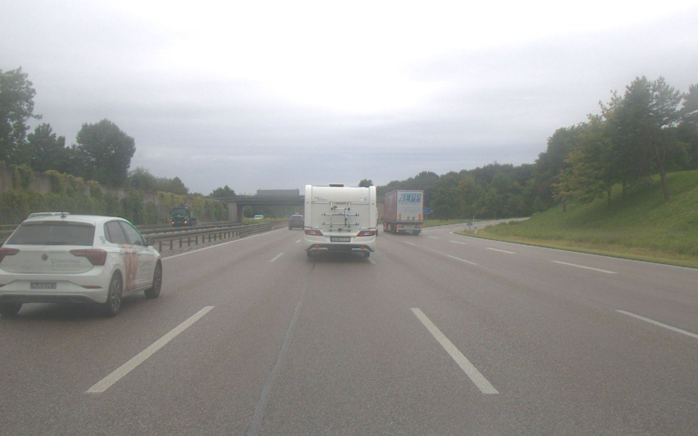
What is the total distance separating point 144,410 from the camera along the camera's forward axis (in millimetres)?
5644

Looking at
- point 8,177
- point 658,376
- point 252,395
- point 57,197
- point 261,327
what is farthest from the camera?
point 57,197

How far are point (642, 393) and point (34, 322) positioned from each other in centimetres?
786

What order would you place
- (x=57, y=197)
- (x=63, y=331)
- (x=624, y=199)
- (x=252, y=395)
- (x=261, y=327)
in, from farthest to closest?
(x=57, y=197)
(x=624, y=199)
(x=261, y=327)
(x=63, y=331)
(x=252, y=395)

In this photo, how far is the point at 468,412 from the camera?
5618mm

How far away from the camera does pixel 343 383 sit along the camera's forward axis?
21.3 ft

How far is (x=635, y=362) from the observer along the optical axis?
774 cm

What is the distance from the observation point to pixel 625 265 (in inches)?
965

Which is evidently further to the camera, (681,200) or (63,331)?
(681,200)

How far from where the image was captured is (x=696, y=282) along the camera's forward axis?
18.1 metres

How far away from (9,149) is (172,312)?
67214mm

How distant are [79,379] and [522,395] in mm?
4027

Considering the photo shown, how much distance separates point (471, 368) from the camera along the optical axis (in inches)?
287

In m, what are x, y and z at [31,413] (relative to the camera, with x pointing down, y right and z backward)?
(1.42, -2.41, -5.45)

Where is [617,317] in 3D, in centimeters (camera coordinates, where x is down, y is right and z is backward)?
(149, 420, -1119)

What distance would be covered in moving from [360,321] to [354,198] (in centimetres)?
1284

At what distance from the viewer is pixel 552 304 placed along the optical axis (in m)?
12.9

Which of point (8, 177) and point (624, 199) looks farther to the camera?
point (624, 199)

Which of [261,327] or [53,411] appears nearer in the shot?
[53,411]

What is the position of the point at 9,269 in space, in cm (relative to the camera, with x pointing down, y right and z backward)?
(58, -396, -834)

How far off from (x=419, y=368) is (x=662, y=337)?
13.1ft

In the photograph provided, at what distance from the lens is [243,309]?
11.8 meters

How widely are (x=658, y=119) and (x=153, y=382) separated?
59904 mm
